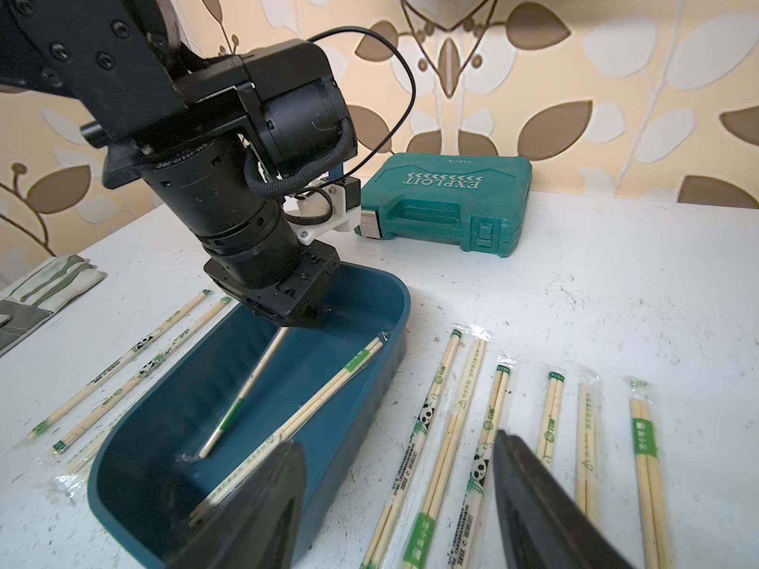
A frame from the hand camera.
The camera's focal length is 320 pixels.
If the smooth plastic tray located at <146, 489> swapped spots with whatever lies at the centre of the frame, would the centre item head left or right? Answer: left
Swinging the camera to the left, is the smooth plastic tray located at <146, 489> lost from view earlier or later than the middle of the current shot? Answer: later
